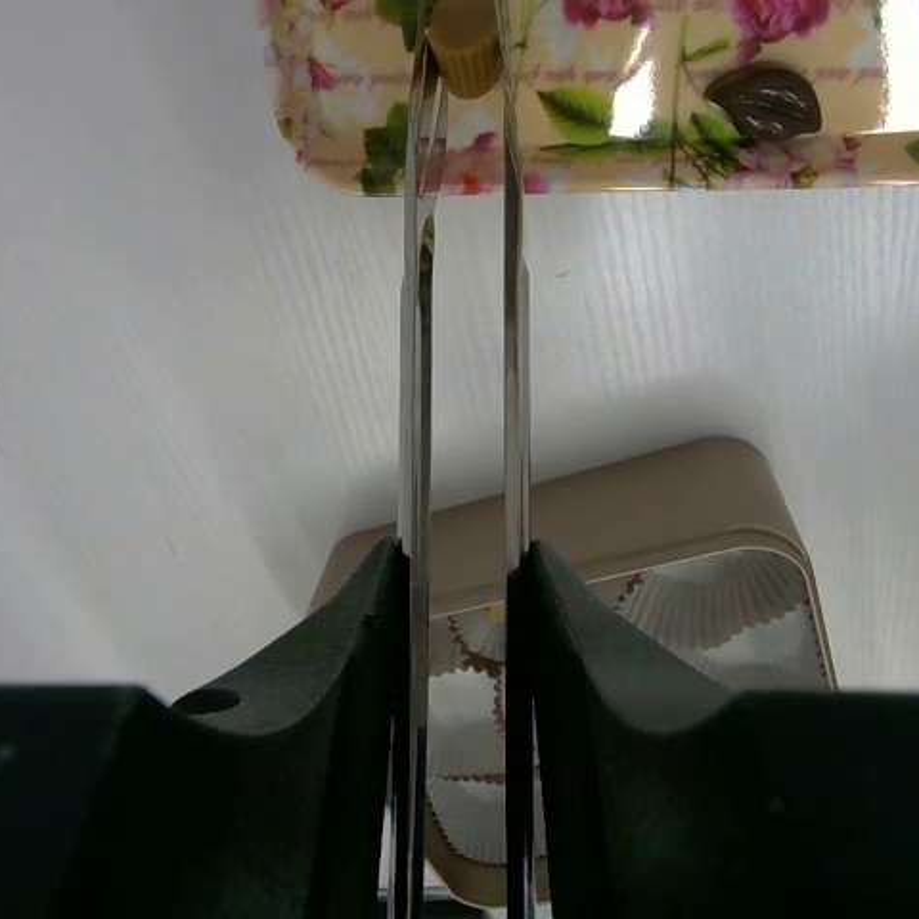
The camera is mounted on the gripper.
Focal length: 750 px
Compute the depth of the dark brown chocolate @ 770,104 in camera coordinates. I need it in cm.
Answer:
20.3 centimetres.
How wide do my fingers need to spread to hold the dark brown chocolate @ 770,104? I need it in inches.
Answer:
0.7 inches.
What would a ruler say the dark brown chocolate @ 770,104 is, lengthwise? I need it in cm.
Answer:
2.8 centimetres.
